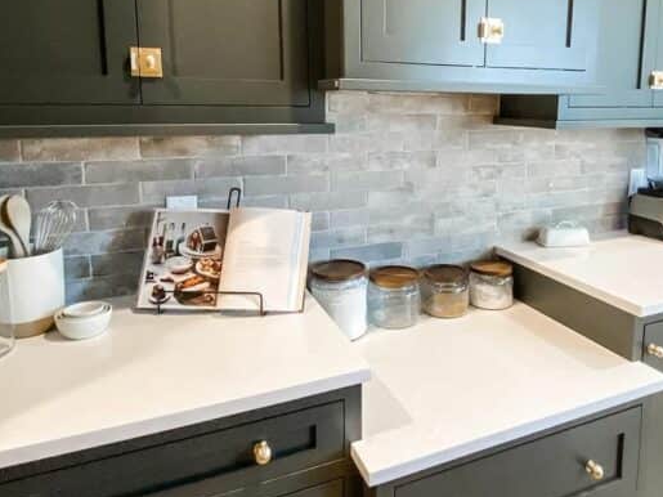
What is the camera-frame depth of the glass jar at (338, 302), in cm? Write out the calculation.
Opposite edges: (351, 259), (352, 340)
Physical size parallel to the image plane ≈ 23.5 cm
Size in the image = sqrt((352 - 351)^2 + (340 - 259)^2) = 81 px
Focal length ≈ 530 px
Depth = focal length * physical size / size in the image = 530 * 23.5 / 81 = 153.8 cm
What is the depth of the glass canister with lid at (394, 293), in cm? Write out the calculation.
Opposite edges: (394, 265), (394, 330)
Physical size parallel to the image plane ≈ 20.3 cm
Size in the image = 330 - 265 = 65 px
Depth = focal length * physical size / size in the image = 530 * 20.3 / 65 = 165.5 cm
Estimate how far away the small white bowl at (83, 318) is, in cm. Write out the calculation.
Opposite edges: (54, 324), (113, 314)
Physical size parallel to the image plane ≈ 13.5 cm
Size in the image = sqrt((113 - 54)^2 + (324 - 314)^2) = 60 px
Depth = focal length * physical size / size in the image = 530 * 13.5 / 60 = 119.2 cm
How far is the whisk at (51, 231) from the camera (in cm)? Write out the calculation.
Opposite edges: (53, 202), (53, 251)
Physical size parallel to the image plane ≈ 12.0 cm
Size in the image = 251 - 202 = 49 px
Depth = focal length * physical size / size in the image = 530 * 12.0 / 49 = 129.8 cm
